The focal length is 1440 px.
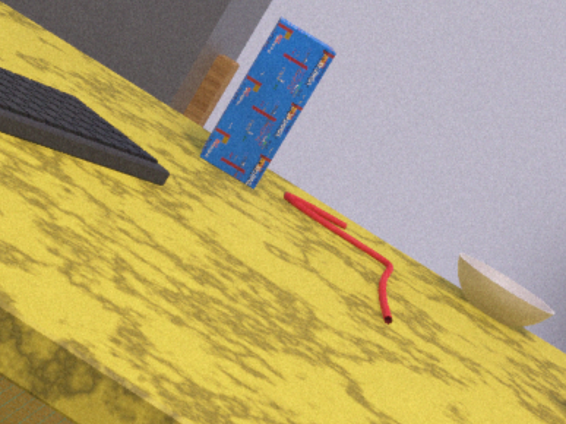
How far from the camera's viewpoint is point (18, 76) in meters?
1.12

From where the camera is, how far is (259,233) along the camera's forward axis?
1.19 m

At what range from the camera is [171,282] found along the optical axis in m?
0.86

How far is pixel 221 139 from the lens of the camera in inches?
54.40

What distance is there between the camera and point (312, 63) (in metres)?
1.37

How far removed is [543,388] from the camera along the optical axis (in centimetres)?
127.6

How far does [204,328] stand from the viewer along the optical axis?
0.81 metres

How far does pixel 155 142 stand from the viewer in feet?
4.32
